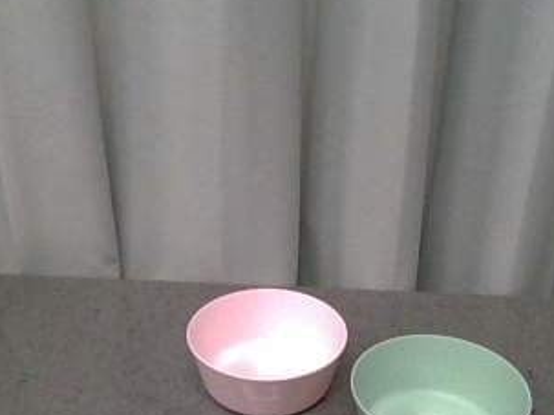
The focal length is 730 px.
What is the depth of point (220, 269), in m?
0.70
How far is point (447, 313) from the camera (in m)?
0.66
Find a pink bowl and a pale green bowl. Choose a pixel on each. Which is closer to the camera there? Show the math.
Pink bowl: at (266, 351), depth ≈ 60.0 cm
Pale green bowl: at (441, 403), depth ≈ 54.0 cm
Depths: 54.0 < 60.0
Closer to the camera: pale green bowl
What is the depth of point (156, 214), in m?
0.68
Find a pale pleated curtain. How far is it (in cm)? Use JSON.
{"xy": [220, 41], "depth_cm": 56.7}
